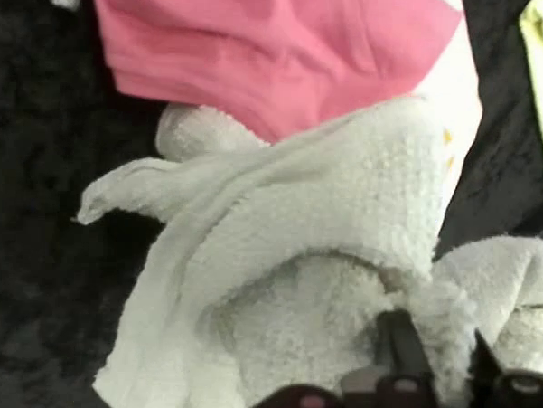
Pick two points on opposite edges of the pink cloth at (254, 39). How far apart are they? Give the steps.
True size ≈ 17.1 cm
Opposite edges: (103, 39), (449, 39)
Size in pixels = 449 − 103 = 346 px
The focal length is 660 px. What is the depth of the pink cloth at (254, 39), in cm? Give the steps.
Depth = focal length × true size ÷ size in pixels = 660 × 17.1 ÷ 346 = 32.6 cm
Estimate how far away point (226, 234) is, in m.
0.184
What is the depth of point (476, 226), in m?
0.507
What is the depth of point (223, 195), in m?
0.193
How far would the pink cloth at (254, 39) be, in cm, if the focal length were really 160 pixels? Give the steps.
Depth = focal length × true size ÷ size in pixels = 160 × 17.1 ÷ 346 = 7.9 cm
